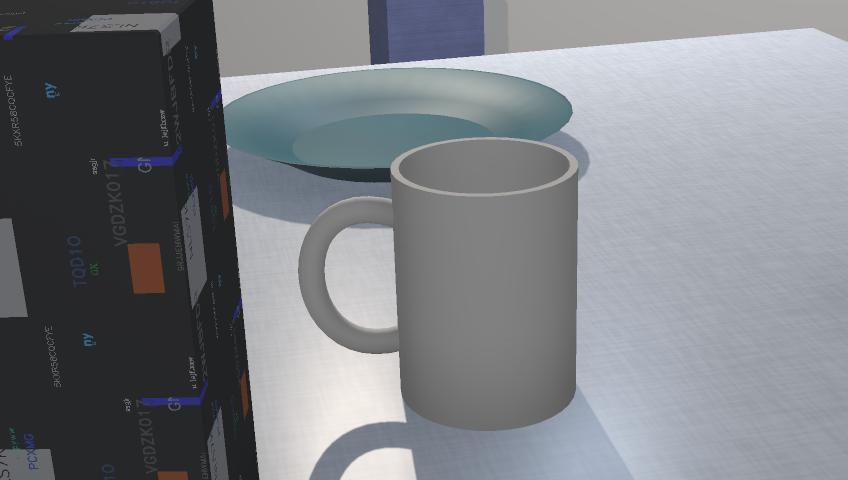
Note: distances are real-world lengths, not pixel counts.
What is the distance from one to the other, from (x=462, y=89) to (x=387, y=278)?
0.289 meters

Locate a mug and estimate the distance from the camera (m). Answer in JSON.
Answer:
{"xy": [470, 280], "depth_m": 0.439}

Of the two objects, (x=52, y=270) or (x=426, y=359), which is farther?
(x=426, y=359)

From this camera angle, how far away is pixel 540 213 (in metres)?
0.435

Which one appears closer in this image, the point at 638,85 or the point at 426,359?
the point at 426,359

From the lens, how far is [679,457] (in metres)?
0.440

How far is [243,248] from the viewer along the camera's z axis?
0.638 metres

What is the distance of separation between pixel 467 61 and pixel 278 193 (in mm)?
323

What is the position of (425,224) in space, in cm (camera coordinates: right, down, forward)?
(0.1, -0.5, 43.9)

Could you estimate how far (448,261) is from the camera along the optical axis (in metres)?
0.439

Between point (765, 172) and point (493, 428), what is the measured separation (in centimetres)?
32.8

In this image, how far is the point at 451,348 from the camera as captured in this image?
0.452 m

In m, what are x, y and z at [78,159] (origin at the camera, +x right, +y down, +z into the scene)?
(-0.087, -0.020, 0.316)

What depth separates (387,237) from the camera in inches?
25.40

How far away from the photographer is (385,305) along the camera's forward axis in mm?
567

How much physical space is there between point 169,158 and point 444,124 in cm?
51.2

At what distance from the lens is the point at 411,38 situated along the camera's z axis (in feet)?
9.222
